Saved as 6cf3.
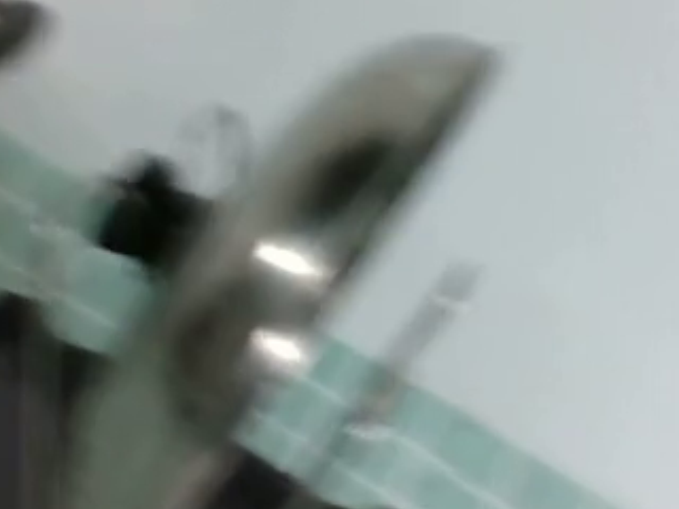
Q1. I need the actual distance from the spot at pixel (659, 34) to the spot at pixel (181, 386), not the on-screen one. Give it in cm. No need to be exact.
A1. 30

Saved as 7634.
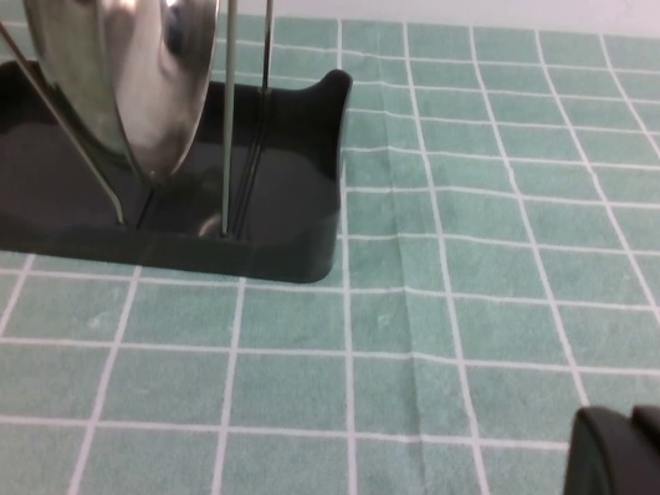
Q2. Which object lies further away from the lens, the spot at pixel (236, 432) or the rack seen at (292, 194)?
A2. rack seen at (292, 194)

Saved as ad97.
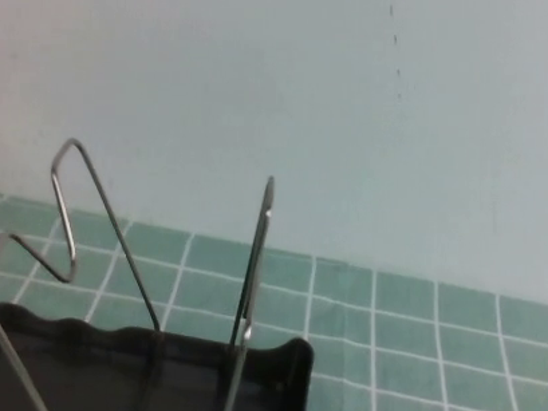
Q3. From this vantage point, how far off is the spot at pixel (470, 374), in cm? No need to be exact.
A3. 55

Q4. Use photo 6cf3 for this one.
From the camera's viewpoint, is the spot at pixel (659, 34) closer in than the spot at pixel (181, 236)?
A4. no

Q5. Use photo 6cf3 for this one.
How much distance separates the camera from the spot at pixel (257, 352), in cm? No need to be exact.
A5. 32

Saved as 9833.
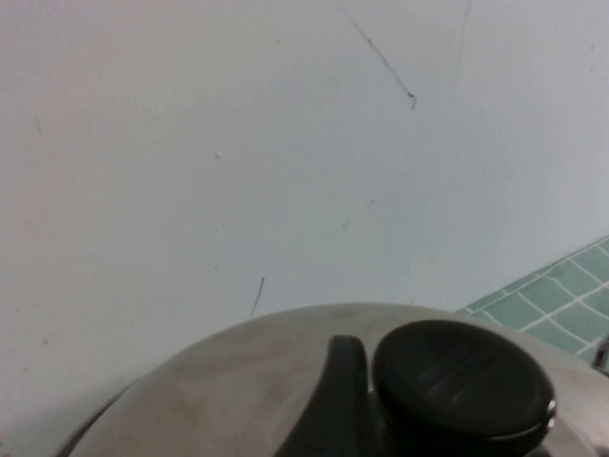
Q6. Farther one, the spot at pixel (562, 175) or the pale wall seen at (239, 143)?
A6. spot at pixel (562, 175)

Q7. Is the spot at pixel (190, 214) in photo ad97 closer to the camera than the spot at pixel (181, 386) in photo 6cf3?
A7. no

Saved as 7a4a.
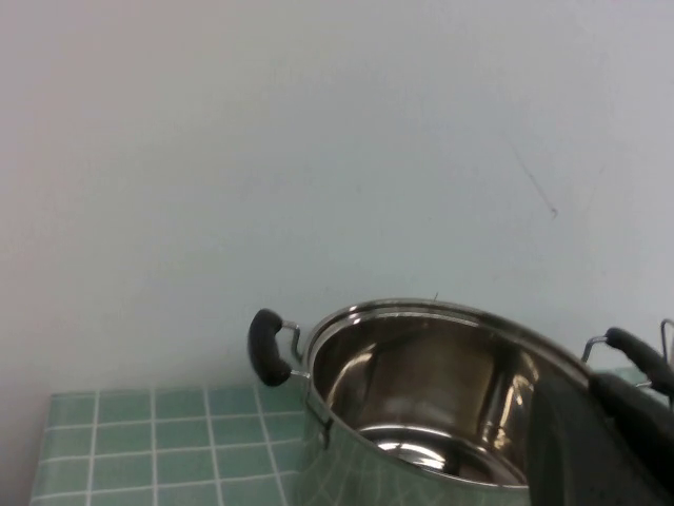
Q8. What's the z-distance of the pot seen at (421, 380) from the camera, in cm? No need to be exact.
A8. 59

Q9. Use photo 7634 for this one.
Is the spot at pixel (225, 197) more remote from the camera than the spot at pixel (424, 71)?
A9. no

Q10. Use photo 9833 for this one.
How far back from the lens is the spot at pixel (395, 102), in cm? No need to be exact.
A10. 33

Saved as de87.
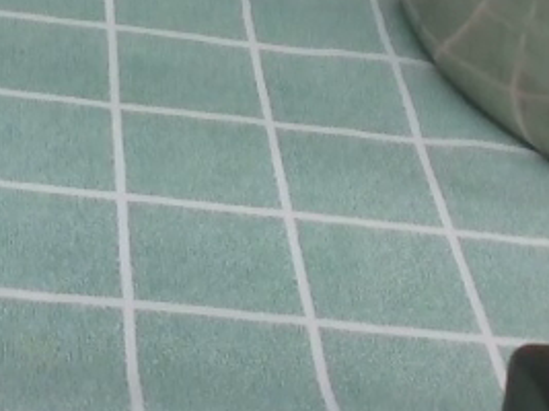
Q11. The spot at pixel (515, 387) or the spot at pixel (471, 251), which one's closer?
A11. spot at pixel (515, 387)

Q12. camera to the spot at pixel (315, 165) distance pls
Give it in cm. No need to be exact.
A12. 37

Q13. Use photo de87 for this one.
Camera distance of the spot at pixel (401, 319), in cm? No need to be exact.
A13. 33

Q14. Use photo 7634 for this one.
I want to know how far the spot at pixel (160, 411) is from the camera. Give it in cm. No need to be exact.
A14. 29

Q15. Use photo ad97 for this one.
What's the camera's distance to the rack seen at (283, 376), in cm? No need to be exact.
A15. 49

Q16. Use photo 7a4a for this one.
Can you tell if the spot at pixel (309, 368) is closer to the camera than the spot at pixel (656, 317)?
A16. yes

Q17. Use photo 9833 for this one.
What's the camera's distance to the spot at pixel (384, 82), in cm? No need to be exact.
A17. 32

